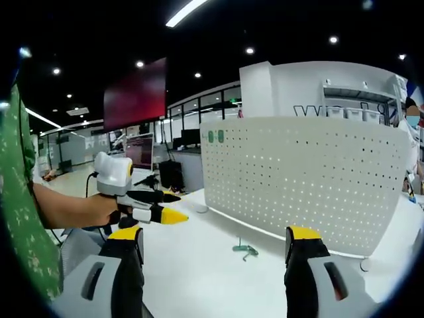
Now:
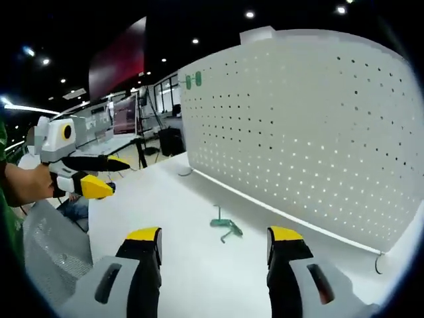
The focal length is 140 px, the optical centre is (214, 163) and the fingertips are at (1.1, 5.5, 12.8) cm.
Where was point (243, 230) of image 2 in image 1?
[259, 251]
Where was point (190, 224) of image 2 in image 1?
[217, 250]
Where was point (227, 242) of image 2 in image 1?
[247, 261]
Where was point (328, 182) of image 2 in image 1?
[325, 208]
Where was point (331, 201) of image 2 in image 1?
[328, 221]
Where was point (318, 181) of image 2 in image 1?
[319, 209]
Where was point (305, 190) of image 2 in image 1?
[310, 215]
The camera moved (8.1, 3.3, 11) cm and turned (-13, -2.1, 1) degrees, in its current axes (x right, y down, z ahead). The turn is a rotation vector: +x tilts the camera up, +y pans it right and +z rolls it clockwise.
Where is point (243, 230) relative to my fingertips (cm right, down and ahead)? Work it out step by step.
In image 1: (259, 251)
Lens distortion: too large to triangulate
Depth: about 26.4 cm
Right of the camera: about 6.1 cm
Down from the camera: about 13.9 cm
Offset = (right, down, depth) - fingertips = (6.1, 13.9, 26.4) - (1.1, 5.5, 12.8) = (5.0, 8.4, 13.6) cm
Between the fingers? no
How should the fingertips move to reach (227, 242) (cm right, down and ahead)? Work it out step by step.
In image 1: (247, 261)
Lens distortion: too large to triangulate
Depth: about 24.1 cm
Right of the camera: about 2.6 cm
Down from the camera: about 15.4 cm
Offset = (right, down, depth) - fingertips = (2.6, 15.4, 24.1) - (1.1, 5.5, 12.8) = (1.5, 9.9, 11.3) cm
Between the fingers? no
